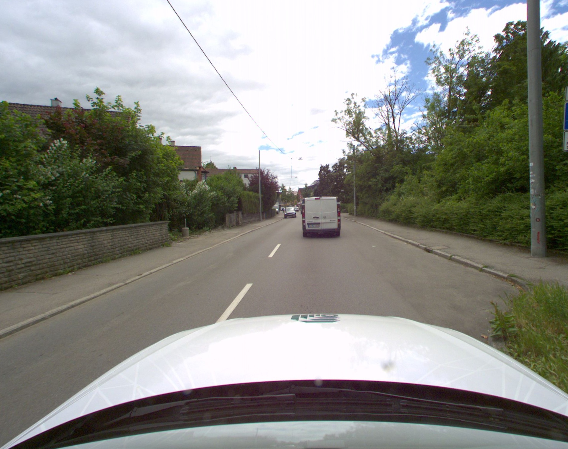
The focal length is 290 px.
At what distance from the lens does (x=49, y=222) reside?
881 cm

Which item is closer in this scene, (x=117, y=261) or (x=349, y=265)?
(x=349, y=265)

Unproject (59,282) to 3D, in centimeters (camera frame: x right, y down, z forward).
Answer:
(-499, 127, 713)

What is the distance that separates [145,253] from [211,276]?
15.5ft

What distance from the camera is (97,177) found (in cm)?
1087

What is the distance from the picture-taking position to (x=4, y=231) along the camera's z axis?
7.50 m

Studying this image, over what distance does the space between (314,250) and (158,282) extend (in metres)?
5.02

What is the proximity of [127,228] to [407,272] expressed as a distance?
10.3m

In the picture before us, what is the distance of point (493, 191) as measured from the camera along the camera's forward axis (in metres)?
10.2

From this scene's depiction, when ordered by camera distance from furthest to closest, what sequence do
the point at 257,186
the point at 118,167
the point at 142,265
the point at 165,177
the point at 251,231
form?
the point at 257,186 → the point at 251,231 → the point at 165,177 → the point at 118,167 → the point at 142,265

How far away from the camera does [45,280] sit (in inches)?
276

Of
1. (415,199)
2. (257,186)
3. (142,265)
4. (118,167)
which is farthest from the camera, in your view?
(257,186)

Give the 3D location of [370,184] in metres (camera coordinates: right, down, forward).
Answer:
(7.97, -3.61, 25.51)

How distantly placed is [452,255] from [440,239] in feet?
9.64

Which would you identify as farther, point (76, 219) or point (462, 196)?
point (462, 196)

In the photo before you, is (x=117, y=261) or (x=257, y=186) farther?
(x=257, y=186)

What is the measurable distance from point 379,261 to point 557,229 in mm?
4441

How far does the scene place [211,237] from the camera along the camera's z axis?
16193 millimetres

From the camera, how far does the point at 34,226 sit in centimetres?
814

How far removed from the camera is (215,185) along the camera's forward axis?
73.3ft

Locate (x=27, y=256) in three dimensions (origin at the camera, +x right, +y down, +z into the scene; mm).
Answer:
(-5268, 625, 6603)

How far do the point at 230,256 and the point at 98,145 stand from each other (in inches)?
229

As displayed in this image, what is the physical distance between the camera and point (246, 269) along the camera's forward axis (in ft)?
25.2
